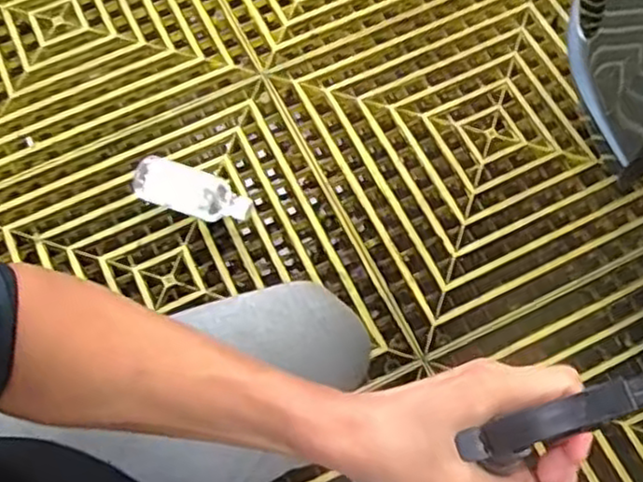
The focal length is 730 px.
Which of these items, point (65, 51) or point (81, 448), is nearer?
point (81, 448)

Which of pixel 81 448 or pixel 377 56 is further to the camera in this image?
pixel 377 56

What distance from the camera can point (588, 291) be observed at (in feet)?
3.094

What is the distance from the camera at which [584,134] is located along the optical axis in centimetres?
103.5

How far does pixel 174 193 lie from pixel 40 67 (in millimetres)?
299

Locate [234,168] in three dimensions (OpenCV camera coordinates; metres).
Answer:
(-0.123, -0.102, 1.031)

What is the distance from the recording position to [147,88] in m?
1.062

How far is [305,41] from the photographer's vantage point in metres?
1.113

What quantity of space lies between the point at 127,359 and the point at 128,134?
2.234 feet

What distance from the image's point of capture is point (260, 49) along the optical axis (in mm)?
1112

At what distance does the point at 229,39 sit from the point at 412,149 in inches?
12.90

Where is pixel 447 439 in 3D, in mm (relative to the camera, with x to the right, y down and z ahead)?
(65, 102, 369)

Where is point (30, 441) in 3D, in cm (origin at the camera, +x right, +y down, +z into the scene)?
(-20.8, 14.3, 51.7)

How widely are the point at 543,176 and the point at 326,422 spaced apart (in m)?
0.720

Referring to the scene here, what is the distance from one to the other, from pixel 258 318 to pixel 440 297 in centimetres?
39.8

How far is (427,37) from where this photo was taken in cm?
112.1

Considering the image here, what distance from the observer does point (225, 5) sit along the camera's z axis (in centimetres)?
113.3

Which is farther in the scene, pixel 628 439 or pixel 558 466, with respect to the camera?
pixel 628 439

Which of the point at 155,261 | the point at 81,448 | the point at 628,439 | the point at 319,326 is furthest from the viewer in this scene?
the point at 155,261

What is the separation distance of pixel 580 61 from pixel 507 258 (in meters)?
0.285

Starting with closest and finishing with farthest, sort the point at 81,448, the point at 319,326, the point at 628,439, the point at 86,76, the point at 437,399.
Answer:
1. the point at 437,399
2. the point at 81,448
3. the point at 319,326
4. the point at 628,439
5. the point at 86,76

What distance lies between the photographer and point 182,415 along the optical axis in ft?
1.360

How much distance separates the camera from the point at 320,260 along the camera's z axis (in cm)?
97.1
